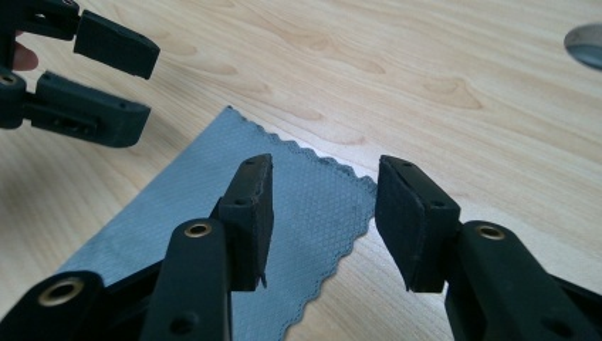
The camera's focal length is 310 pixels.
Please estimate how far the cloth at [305, 206] lies from the spot at [19, 145]. -> approximately 229 mm
Please estimate how far the spot at [107, 51] lies from the spot at [225, 235]. -> approximately 163 mm
Please estimate how far the spot at [423, 162] lies from the spot at [331, 284]. -> approximately 87 mm
Please estimate how far the spot at [530, 175] lies from the spot at [510, 68]. -> approximately 82 mm
Determine whether the spot at [331, 284] is positioned at a distance of less than 200 mm from the camera. -> yes
i need the depth for the cloth at [305, 206] -> approximately 175 mm
Give me the depth of the spot at [510, 68]. -> approximately 205 mm
Which has the lower depth value, the spot at [19, 145] or the spot at [530, 175]? -> the spot at [530, 175]
